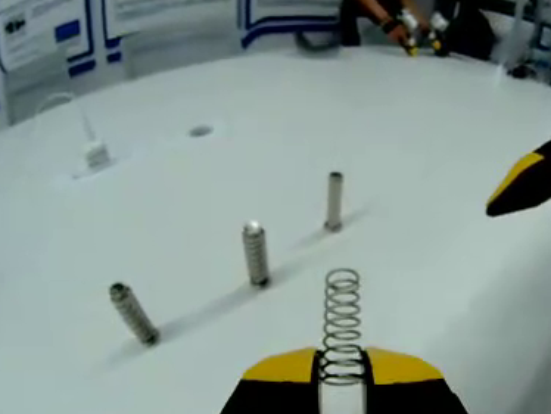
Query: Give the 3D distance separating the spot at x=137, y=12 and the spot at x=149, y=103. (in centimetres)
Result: The distance is about 149.5 cm.
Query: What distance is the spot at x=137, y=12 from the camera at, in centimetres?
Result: 157.0 cm or so.
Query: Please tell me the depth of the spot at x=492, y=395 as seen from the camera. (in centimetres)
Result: The camera is 14.2 cm from the spot at x=492, y=395.
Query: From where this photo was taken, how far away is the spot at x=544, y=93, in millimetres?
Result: 855 mm from the camera.
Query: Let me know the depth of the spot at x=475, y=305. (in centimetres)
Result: Depth: 20.3 cm.
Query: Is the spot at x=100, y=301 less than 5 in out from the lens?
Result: No.
